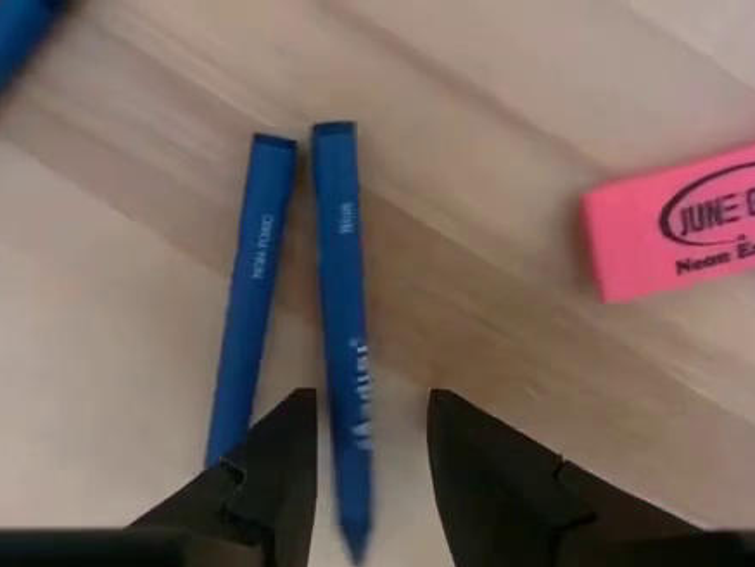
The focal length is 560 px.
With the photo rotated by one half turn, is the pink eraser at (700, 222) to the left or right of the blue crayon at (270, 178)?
left
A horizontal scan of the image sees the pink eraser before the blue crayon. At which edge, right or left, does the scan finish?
left
